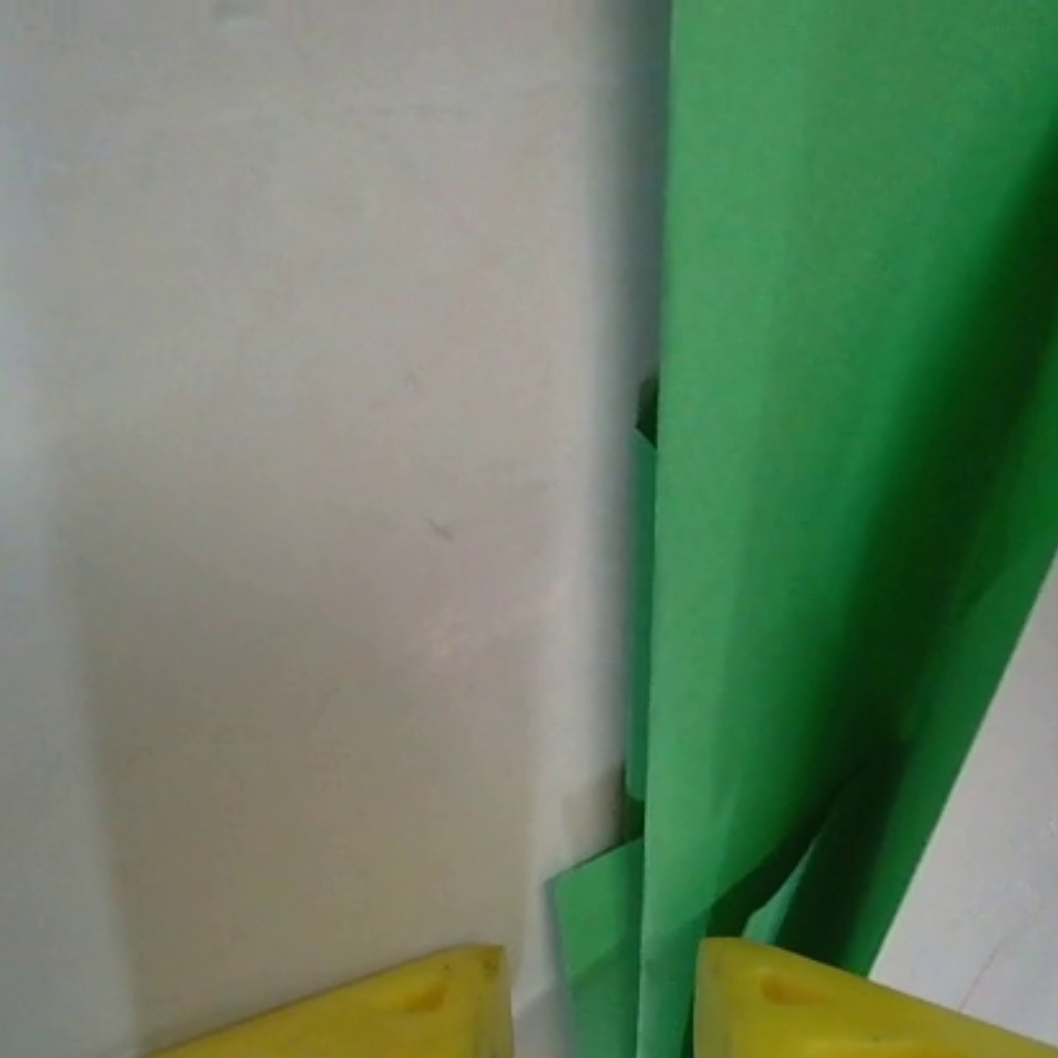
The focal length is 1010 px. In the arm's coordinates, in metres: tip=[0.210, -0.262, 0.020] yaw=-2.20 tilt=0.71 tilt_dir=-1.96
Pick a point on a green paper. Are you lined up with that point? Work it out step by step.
Green paper: pixel (894, 173)
Spot straight below the gripper: (569, 966)
Gap right in the picture ≈ 0.037 m
Gap up in the picture ≈ 0.073 m
Picture right, in the arm's axes = (cos(yaw), sin(yaw)) = (cos(-2.20), sin(-2.20)) = (-0.589, -0.808)
Picture up, in the arm's axes = (-sin(yaw), cos(yaw)) = (0.808, -0.589)
Move = gap right × picture right + gap up × picture up = 0.037 × (-0.589, -0.808) + 0.073 × (0.808, -0.589) = (0.037, -0.073) m
Goal = tip + move = (0.210, -0.262) + (0.037, -0.073) = (0.247, -0.335) m
Distance to move = √(0.037² + (-0.073)²) = 0.082 m
Lined up (within 0.02 m)? 0.082 ≥ 0.02, so no
